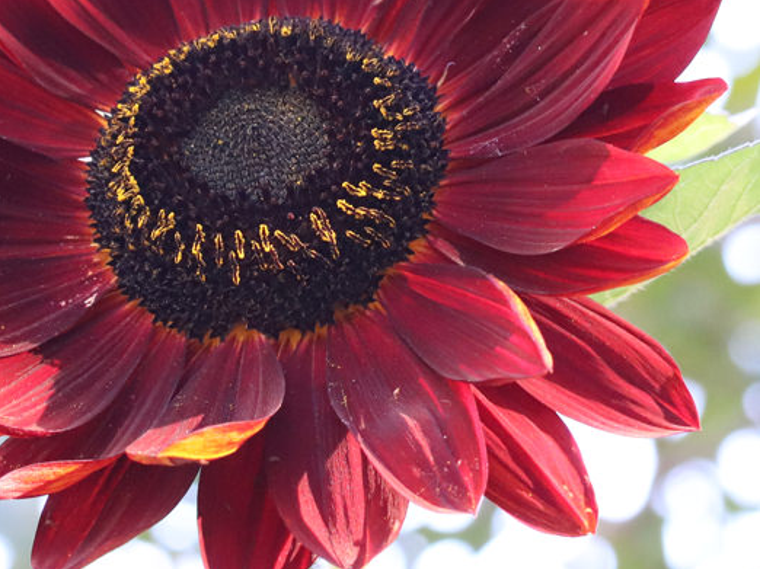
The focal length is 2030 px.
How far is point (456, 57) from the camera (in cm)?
31.2
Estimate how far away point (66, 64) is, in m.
0.328
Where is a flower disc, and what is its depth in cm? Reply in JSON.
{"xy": [267, 178], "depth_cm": 31.8}
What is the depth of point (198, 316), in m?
0.306
